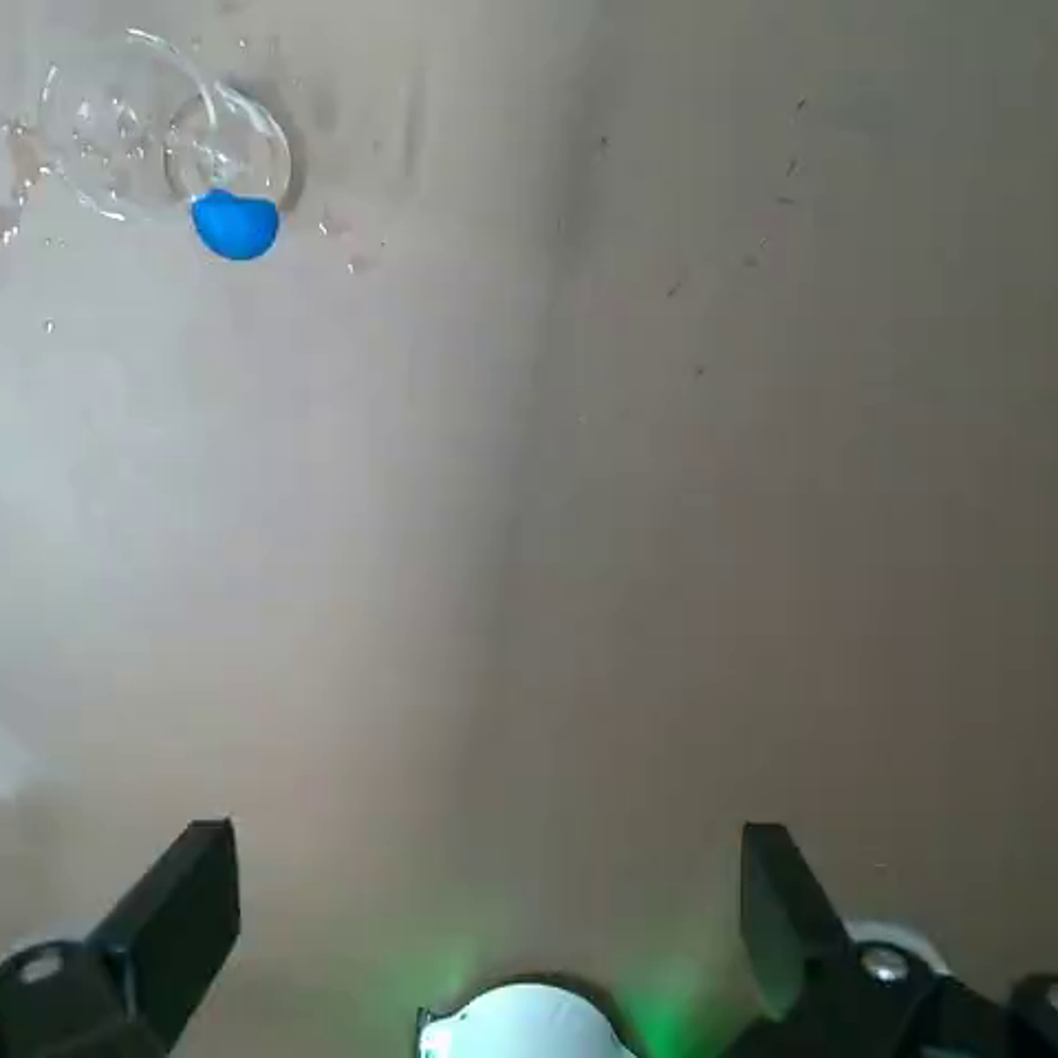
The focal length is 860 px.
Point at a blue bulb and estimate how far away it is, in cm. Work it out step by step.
Pixel: (239, 230)
Edges: (195, 224), (278, 224)
Size in pixels = 278 − 195 = 83 px
True size ≈ 3.5 cm
Distance from the camera = focal length × true size / size in pixels = 860 × 3.5 / 83 = 36.3 cm
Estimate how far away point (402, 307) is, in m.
0.563
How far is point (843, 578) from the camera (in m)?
0.595
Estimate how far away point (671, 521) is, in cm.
59.1
